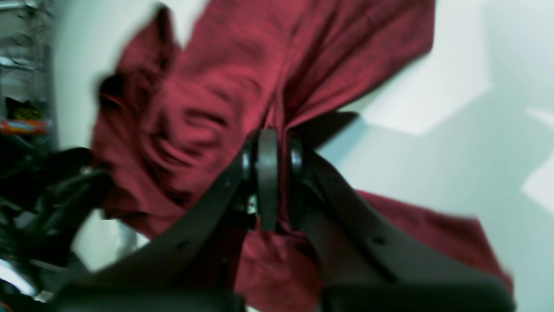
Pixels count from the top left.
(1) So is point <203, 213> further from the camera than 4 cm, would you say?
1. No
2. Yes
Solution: 2. Yes
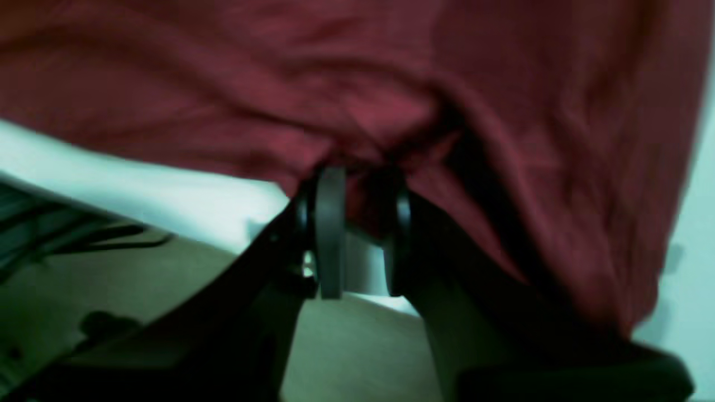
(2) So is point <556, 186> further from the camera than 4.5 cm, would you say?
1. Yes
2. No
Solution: 1. Yes
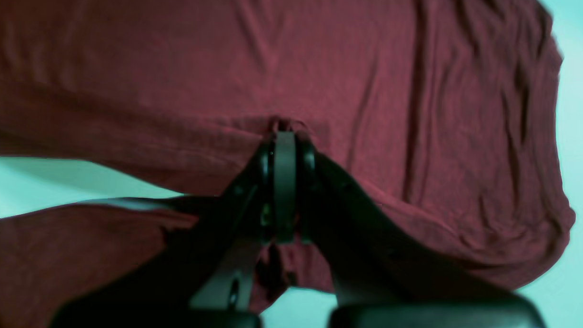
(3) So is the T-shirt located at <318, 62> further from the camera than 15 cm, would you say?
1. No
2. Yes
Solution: 2. Yes
